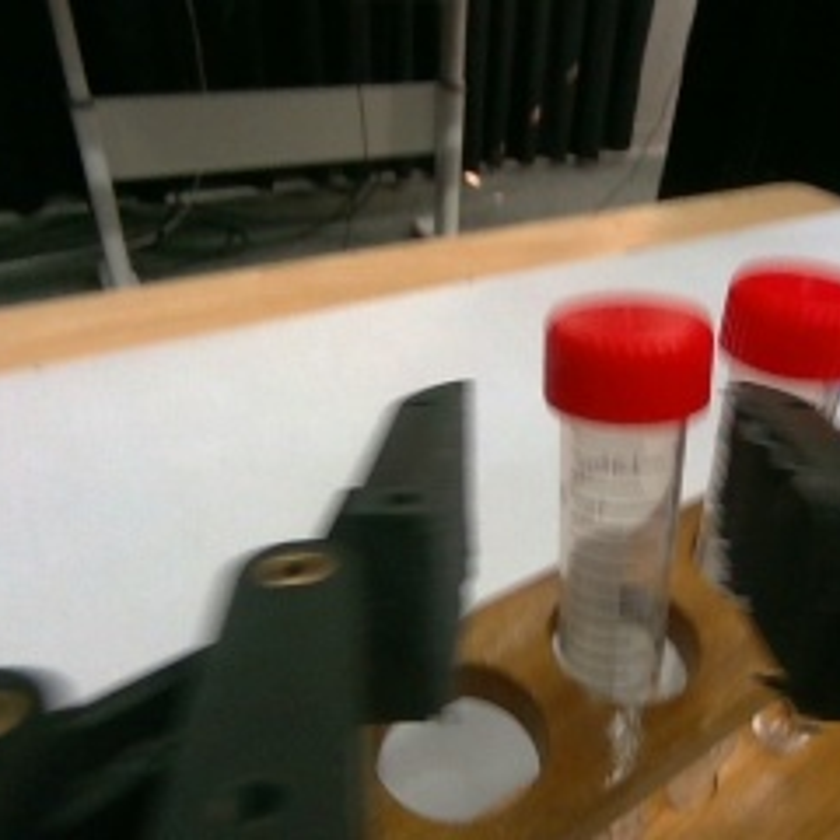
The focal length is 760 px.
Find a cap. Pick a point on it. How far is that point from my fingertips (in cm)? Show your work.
Where the fingertips would meet: at (598, 465), depth ≈ 11.2 cm
Cap: at (628, 341), depth ≈ 8.7 cm
Ahead = object depth - fingertip depth = 8.7 - 11.2 = -2.5 cm
Right of the fingertips ≈ 0.1 cm
Down from the fingertips ≈ -1.6 cm
Distance = √(ahead² + right² + down²) = √((-2.5)² + 0.1² + (-1.6)²) = 3.0 cm
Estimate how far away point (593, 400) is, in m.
0.090
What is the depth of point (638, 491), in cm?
9.7
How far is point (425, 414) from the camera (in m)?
0.097
